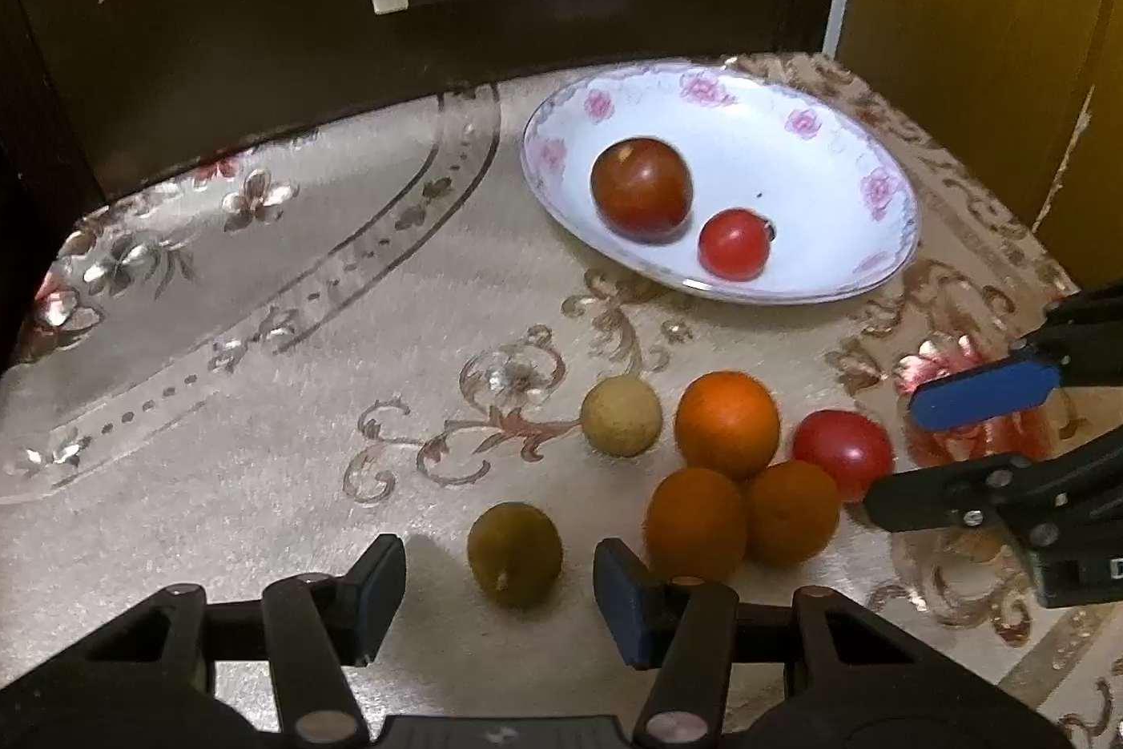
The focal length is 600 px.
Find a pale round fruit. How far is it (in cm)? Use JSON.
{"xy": [621, 416], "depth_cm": 17.8}
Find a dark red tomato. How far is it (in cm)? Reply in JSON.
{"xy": [639, 182], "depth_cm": 20.7}
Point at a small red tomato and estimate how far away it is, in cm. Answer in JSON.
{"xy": [848, 446], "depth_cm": 15.9}
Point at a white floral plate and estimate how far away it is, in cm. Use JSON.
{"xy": [768, 149], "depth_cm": 26.5}
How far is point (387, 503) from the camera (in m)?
0.18
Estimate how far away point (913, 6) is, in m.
0.54
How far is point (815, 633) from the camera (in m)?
0.07
